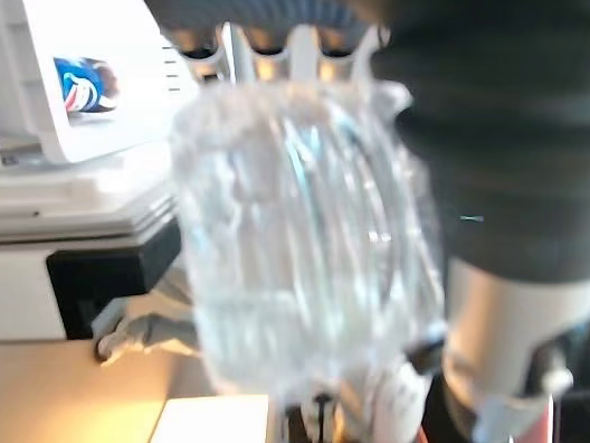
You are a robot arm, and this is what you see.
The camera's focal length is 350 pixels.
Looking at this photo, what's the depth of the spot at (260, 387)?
100 mm.
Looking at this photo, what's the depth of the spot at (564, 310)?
69 mm.
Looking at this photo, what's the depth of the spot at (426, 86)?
60 mm.
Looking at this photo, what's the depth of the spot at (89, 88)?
412 mm.
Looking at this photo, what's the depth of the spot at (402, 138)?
70 mm.
